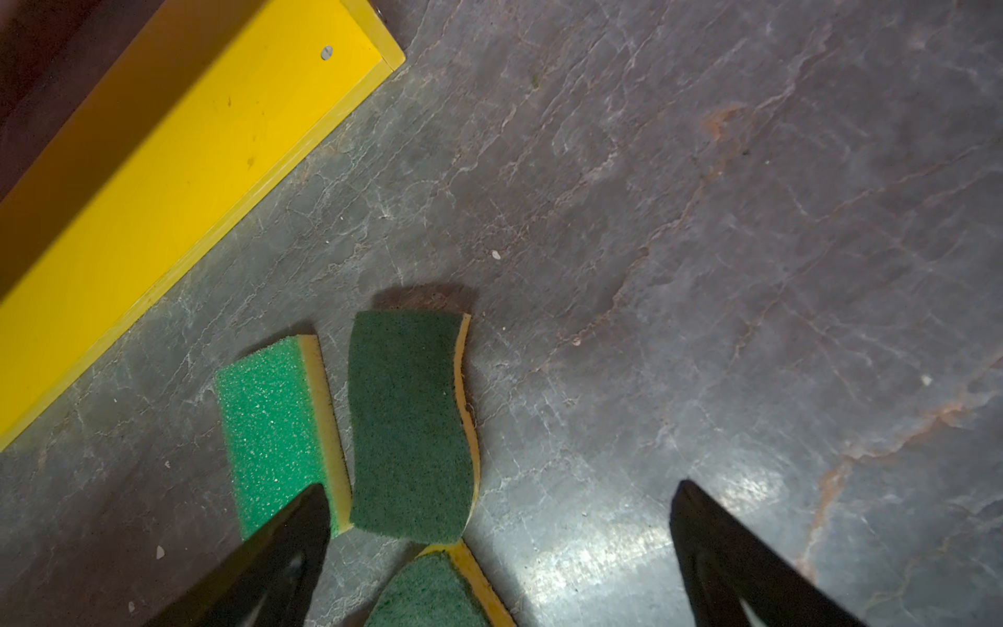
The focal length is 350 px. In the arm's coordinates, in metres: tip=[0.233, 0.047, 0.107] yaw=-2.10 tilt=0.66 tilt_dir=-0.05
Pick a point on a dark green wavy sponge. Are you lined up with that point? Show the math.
Dark green wavy sponge: at (412, 425)
Spot straight below the gripper: (554, 426)
Gap right in the picture ~ -0.069 m
Gap up in the picture ~ 0.001 m
Picture right, in the arm's axes = (cos(yaw), sin(yaw)) = (cos(-2.10), sin(-2.10)) = (-0.505, -0.863)
Picture up, in the arm's axes = (-sin(yaw), cos(yaw)) = (0.863, -0.505)
Move = gap right * picture right + gap up * picture up = -0.069 * (-0.505, -0.863) + 0.001 * (0.863, -0.505) = (0.036, 0.059) m
Goal = tip + move = (0.233, 0.047) + (0.036, 0.059) = (0.269, 0.106) m
Distance to move = sqrt(0.036**2 + 0.059**2) = 0.069 m
Lined up (within 0.02 m)? 0.069 >= 0.02, so no
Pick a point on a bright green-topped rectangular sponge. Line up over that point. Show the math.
Bright green-topped rectangular sponge: at (280, 427)
Spot straight below the gripper: (554, 426)
Gap right in the picture ~ -0.162 m
Gap up in the picture ~ -0.006 m
Picture right, in the arm's axes = (cos(yaw), sin(yaw)) = (cos(-2.10), sin(-2.10)) = (-0.505, -0.863)
Picture up, in the arm's axes = (-sin(yaw), cos(yaw)) = (0.863, -0.505)
Move = gap right * picture right + gap up * picture up = -0.162 * (-0.505, -0.863) + (-0.006) * (0.863, -0.505) = (0.077, 0.143) m
Goal = tip + move = (0.233, 0.047) + (0.077, 0.143) = (0.310, 0.190) m
Distance to move = sqrt(0.077**2 + 0.143**2) = 0.162 m
Lined up already (within 0.02 m)? 0.162 >= 0.02, so no
